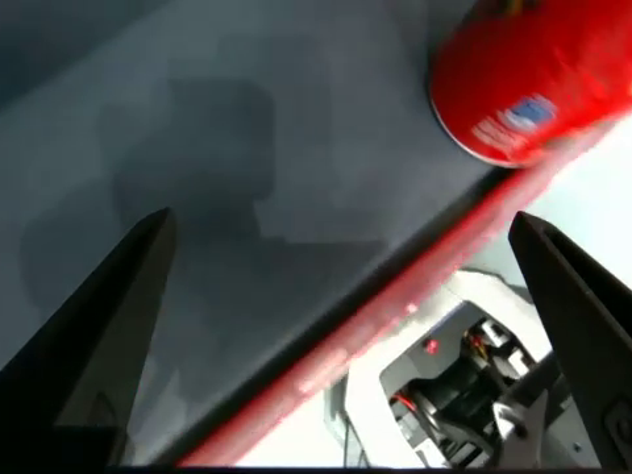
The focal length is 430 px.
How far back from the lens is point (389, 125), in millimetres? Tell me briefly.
From the lens, point (389, 125) is about 181 mm away.
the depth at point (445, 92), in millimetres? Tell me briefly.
Along the camera's viewing axis, point (445, 92) is 170 mm out.
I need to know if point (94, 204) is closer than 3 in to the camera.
No
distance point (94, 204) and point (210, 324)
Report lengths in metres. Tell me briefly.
The Euclidean distance from point (94, 204) to point (210, 324) measures 0.065 m.
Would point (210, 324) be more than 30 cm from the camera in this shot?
No
